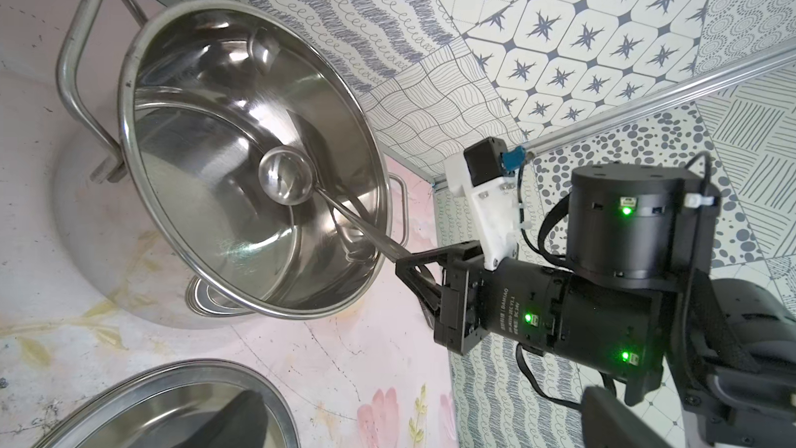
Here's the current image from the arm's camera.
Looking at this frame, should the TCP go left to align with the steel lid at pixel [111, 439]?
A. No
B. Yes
B.

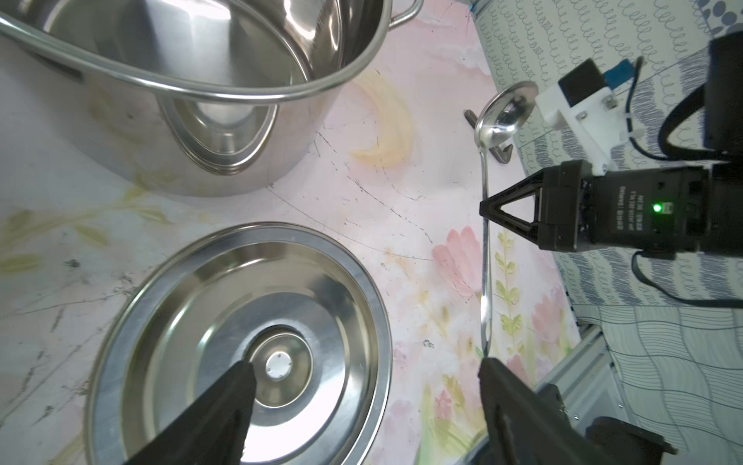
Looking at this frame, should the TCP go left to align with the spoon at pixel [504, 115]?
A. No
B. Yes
A.

